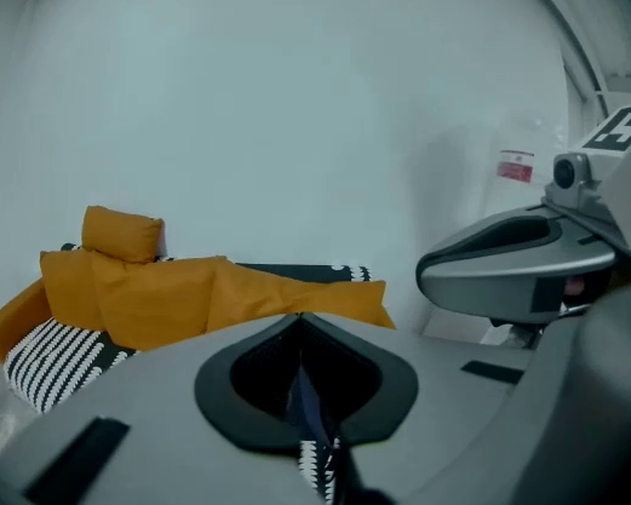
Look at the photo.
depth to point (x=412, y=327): 0.921 meters.
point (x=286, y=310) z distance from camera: 0.468 meters.
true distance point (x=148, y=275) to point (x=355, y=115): 0.796 meters.
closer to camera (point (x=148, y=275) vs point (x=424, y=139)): Point (x=148, y=275).
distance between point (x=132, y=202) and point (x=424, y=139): 1.070 meters.
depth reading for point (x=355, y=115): 0.455 meters.
